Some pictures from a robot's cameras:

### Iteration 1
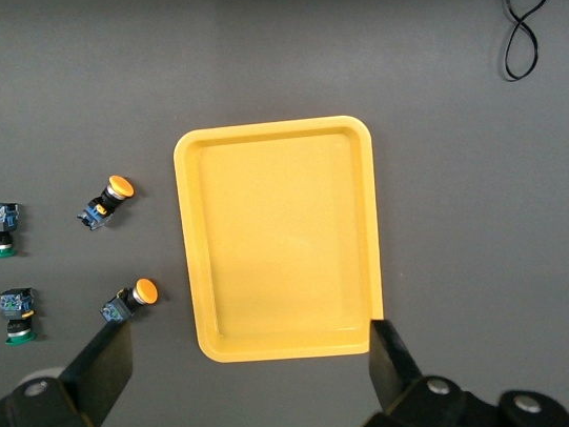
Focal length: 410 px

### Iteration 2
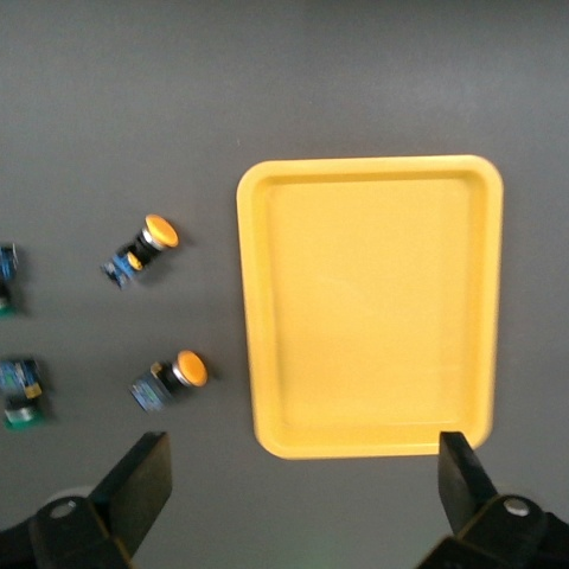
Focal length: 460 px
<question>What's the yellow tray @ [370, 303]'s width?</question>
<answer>It measures about 26.9 cm.</answer>
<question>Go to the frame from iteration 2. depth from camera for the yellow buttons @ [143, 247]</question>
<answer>Maybe 47.5 cm.</answer>
